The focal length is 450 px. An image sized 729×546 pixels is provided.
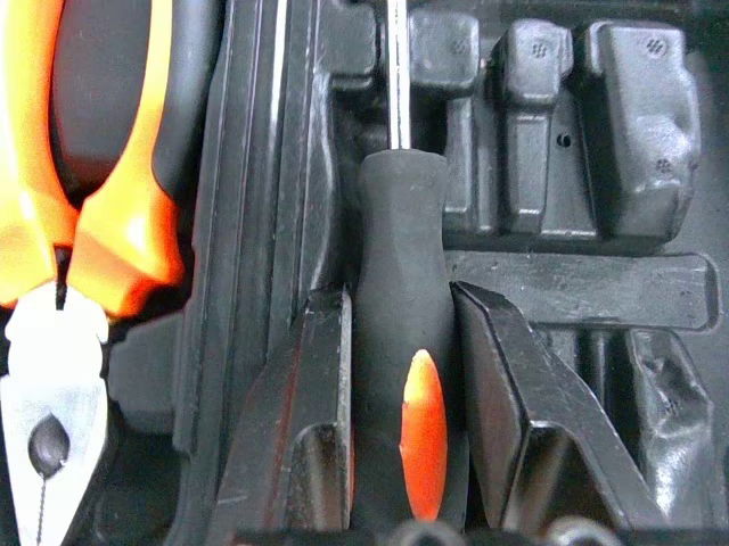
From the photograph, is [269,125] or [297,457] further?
[269,125]

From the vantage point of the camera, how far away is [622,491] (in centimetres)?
5.0

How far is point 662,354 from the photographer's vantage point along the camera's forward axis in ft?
0.309

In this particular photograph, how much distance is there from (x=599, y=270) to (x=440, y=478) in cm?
6.1

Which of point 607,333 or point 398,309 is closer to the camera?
point 398,309

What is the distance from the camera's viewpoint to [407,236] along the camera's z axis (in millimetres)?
81

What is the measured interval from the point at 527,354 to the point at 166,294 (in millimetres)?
69

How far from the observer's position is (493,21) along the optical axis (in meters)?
0.109

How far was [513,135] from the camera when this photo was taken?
3.92 inches

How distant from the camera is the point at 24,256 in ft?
0.278

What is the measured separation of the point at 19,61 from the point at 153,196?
42 mm

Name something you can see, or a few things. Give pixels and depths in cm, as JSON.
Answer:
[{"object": "black-and-orange screwdriver", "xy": [406, 340], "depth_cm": 7.6}]

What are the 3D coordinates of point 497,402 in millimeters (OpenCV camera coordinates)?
(19, 18, 64)

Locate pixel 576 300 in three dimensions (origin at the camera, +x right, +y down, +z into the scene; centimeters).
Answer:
(4.8, 0.6, 10.1)

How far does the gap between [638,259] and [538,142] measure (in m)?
0.036

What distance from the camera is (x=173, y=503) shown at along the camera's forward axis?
86mm

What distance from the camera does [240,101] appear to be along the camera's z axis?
3.59 inches
